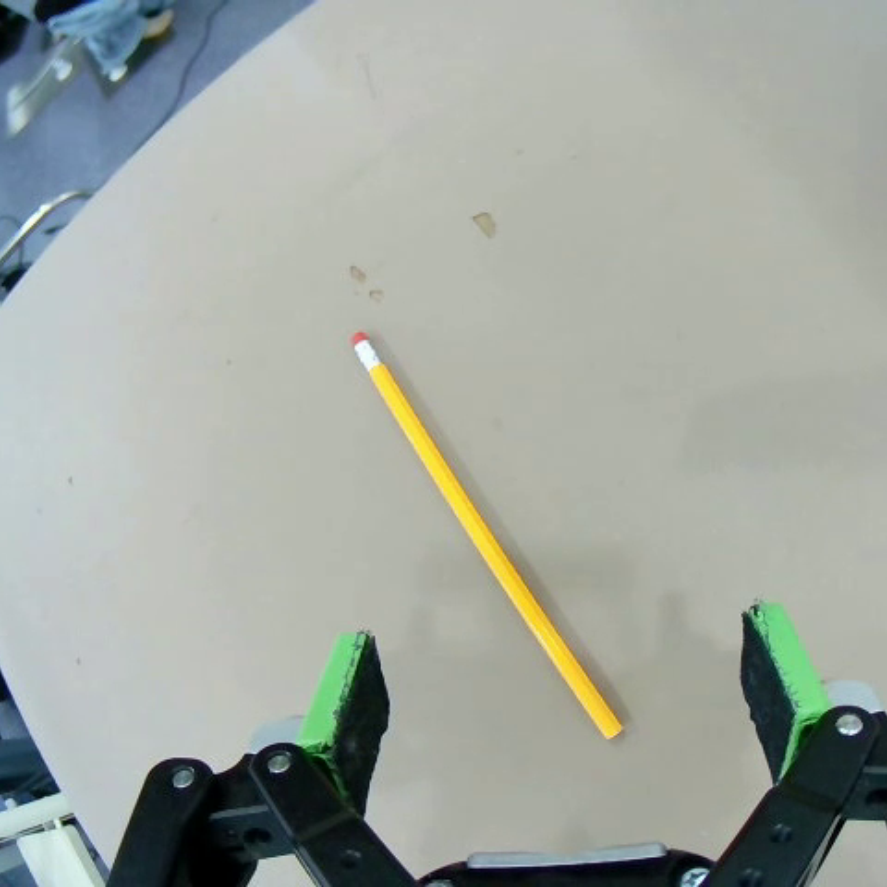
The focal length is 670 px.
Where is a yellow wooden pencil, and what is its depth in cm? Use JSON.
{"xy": [486, 536], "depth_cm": 24.6}
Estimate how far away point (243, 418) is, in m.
0.273
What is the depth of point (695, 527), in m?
0.239
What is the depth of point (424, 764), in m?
0.246
